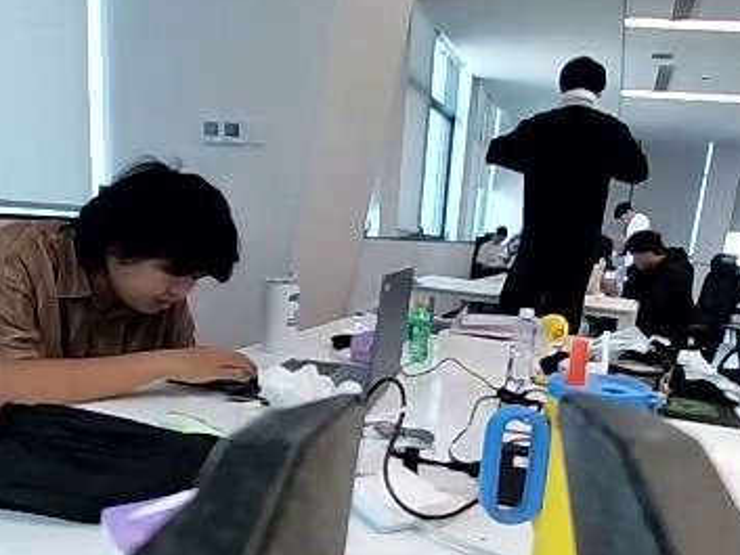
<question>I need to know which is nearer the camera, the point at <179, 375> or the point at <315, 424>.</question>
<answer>the point at <315, 424></answer>
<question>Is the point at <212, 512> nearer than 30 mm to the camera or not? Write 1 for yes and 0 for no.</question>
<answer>0</answer>
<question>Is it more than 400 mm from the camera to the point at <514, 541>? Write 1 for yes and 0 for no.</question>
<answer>1</answer>
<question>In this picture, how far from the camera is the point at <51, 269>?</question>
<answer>1198 mm</answer>
